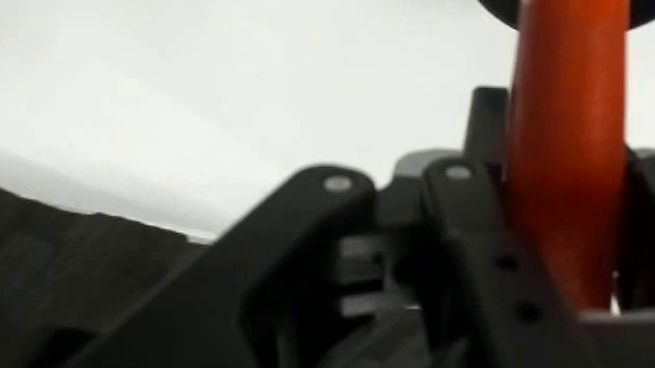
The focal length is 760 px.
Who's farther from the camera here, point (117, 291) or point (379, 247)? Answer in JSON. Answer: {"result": "point (117, 291)"}
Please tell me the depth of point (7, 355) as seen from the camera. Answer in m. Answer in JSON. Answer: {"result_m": 1.827}
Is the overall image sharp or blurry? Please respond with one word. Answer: Blurry
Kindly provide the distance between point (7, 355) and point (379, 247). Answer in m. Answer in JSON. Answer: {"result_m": 1.885}
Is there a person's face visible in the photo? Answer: No, there is no person's face visible in the photo.
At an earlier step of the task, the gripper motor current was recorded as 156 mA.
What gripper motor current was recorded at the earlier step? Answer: The recorded gripper motor current was 156 mA.
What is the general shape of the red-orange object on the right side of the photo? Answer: Long and roughly cylindrical
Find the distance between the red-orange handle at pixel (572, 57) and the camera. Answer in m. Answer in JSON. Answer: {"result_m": 0.127}
